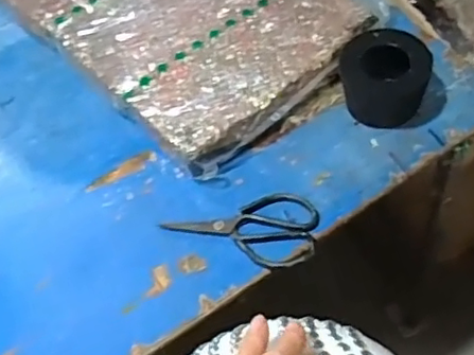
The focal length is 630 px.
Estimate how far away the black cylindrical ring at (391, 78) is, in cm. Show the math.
Edges: (386, 28), (387, 129)
Physical span: about 13.1 cm
Span in the image = sqrt((387 - 386)^2 + (129 - 28)^2) = 101 px
Distance = focal length * physical span / span in the image = 630 * 13.1 / 101 = 81.7 cm
